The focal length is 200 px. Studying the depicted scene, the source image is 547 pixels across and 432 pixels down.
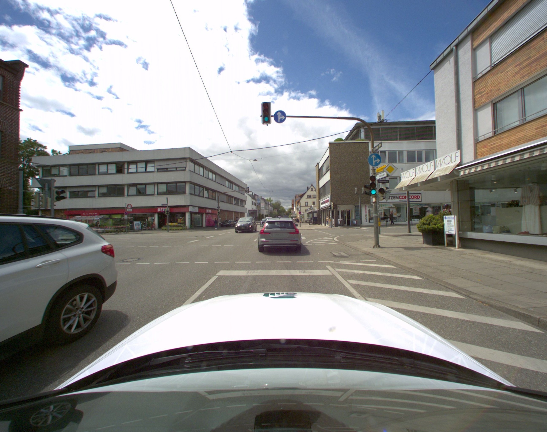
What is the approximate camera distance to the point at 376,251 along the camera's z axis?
26.5ft

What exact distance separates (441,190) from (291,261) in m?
9.43

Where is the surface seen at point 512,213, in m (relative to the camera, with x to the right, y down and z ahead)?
(7.54, -0.03, 6.57)

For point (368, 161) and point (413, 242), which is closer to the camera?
point (368, 161)

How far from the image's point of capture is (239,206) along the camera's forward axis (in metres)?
55.1

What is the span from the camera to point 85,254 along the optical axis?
277 cm

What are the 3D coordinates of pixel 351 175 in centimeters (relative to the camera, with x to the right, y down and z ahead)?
(948, -499, 2622)

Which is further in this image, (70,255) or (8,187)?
(8,187)

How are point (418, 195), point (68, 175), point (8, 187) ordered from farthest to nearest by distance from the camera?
point (68, 175) → point (418, 195) → point (8, 187)

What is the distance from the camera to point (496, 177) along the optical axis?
25.3 feet

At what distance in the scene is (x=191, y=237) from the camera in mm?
17014

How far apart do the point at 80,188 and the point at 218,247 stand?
37567 millimetres

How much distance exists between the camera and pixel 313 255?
7.71 meters

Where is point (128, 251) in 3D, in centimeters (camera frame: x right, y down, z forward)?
(-256, 63, 352)

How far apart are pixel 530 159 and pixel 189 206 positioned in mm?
33254

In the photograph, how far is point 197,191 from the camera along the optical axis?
36477 millimetres

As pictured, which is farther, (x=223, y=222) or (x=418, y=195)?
(x=223, y=222)

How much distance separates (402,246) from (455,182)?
124 inches

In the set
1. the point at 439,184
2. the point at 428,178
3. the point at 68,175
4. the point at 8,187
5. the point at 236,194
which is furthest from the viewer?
the point at 236,194

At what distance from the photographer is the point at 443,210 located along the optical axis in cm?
1081

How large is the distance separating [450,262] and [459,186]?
3.96 m

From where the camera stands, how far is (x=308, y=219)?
50792mm

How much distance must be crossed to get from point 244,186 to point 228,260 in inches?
2147
